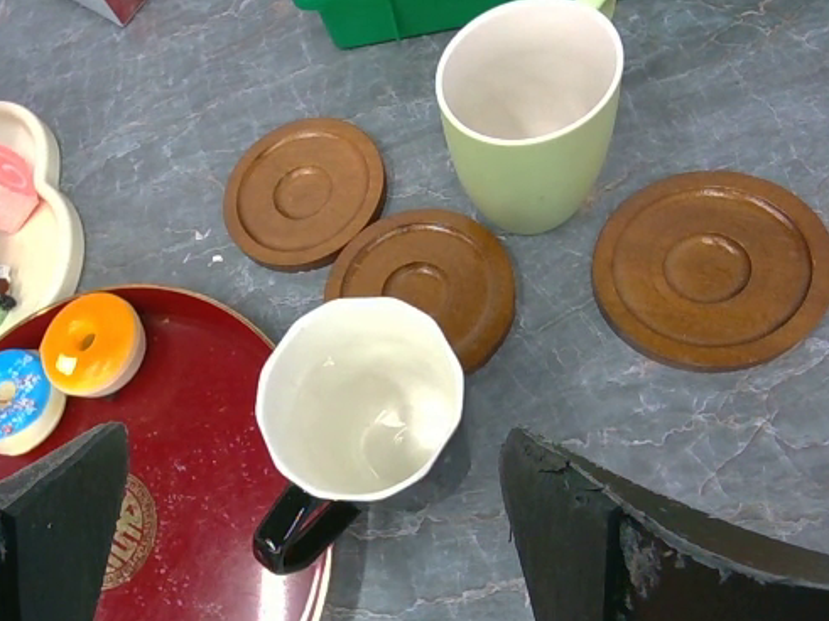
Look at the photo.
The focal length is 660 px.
(1) Suppose the pale green mug at x=525, y=100 stays put and the black mug at x=358, y=399 is blown toward it. Would the black mug at x=358, y=399 drift to the right in the photo? Return JSON.
Solution: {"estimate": "yes"}
(2) Which of the black mug at x=358, y=399 or the pale green mug at x=525, y=100 would a wiper moving downward from the image's top border reach sooner? Return JSON.
Solution: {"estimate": "the pale green mug"}
(3) If the image were displayed upside down on a monitor, which of the black mug at x=358, y=399 or the pale green mug at x=525, y=100 would a viewer see further down the screen? Return JSON.
Solution: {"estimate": "the pale green mug"}
(4) An instruction says 'move ___ from the pale green mug at x=525, y=100 to reach the black mug at x=358, y=399' in the camera's view. Which word would make it wrong, left or right? Return JSON.
Solution: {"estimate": "right"}
